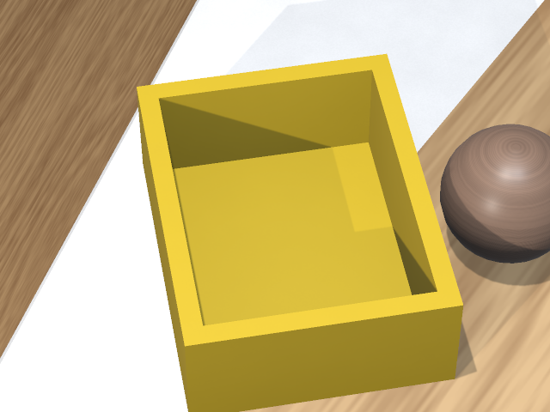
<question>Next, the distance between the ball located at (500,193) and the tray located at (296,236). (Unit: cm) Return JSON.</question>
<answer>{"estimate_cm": 9.0}</answer>
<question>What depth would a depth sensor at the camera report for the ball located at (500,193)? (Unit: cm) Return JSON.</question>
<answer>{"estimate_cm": 74.2}</answer>
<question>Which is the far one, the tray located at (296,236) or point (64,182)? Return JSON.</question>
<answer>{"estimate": "point (64,182)"}</answer>
